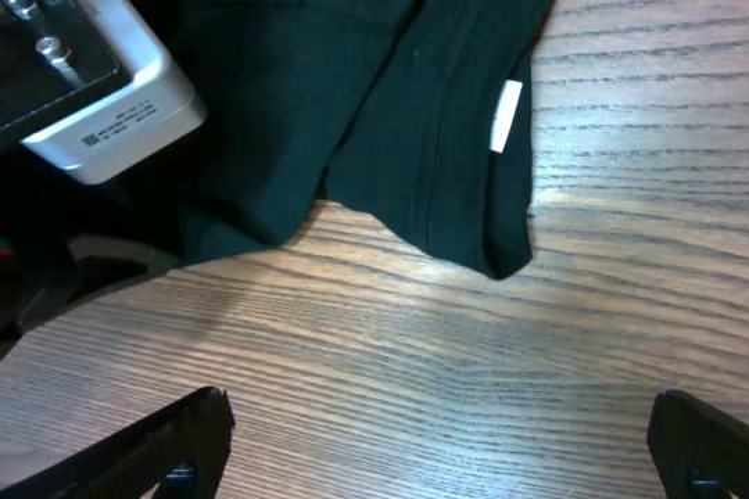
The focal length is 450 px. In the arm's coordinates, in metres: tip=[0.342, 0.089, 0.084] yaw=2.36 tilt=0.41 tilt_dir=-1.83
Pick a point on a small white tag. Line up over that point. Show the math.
Small white tag: at (509, 96)
Going straight down, the gripper lands at: (489, 314)
Error right in the image ≈ 0.007 m
Error up in the image ≈ 0.088 m
Image right, in the arm's axes = (cos(yaw), sin(yaw)) = (cos(2.36), sin(2.36)) = (-0.710, 0.704)
Image up, in the arm's axes = (-sin(yaw), cos(yaw)) = (-0.704, -0.710)
Move = error right × image right + error up × image up = 0.007 × (-0.710, 0.704) + 0.088 × (-0.704, -0.710) = (-0.067, -0.058) m
Goal = tip + move = (0.342, 0.089) + (-0.067, -0.058) = (0.275, 0.031) m
Length of the move = √((-0.067)² + (-0.058)²) = 0.089 m
Lined up before moving (within 0.02 m)? 0.089 ≥ 0.02, so no
